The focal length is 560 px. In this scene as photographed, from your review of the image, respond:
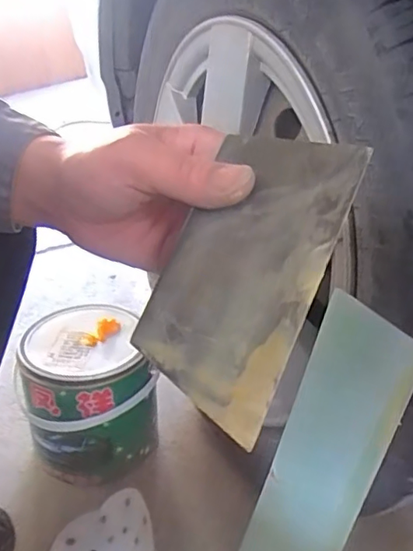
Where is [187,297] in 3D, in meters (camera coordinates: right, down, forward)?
(-0.009, 0.010, 0.247)

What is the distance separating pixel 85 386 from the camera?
0.60 meters

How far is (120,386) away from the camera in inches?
26.25

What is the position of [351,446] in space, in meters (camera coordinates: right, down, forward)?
(0.103, 0.121, 0.399)

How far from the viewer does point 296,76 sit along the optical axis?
1.420 ft

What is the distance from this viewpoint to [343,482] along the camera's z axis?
40.3 centimetres

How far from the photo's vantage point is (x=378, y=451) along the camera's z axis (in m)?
0.38

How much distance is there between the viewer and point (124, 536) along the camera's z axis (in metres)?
0.60

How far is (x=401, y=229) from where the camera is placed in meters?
0.35

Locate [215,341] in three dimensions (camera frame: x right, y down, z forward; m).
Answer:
(0.004, 0.027, 0.232)

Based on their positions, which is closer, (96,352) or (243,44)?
(243,44)

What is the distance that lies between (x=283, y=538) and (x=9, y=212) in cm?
34.1

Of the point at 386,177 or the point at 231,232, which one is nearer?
the point at 231,232

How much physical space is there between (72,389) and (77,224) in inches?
13.40

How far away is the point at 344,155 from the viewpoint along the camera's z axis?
237 mm

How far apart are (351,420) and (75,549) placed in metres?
0.36

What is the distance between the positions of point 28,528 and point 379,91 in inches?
22.62

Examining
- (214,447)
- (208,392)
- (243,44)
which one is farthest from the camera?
(214,447)

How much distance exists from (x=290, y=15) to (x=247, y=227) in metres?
0.25

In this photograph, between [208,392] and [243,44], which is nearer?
[208,392]

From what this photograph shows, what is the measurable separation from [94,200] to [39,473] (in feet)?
1.74

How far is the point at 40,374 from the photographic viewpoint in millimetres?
604

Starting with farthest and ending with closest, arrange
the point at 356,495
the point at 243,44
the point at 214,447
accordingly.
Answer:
the point at 214,447, the point at 243,44, the point at 356,495
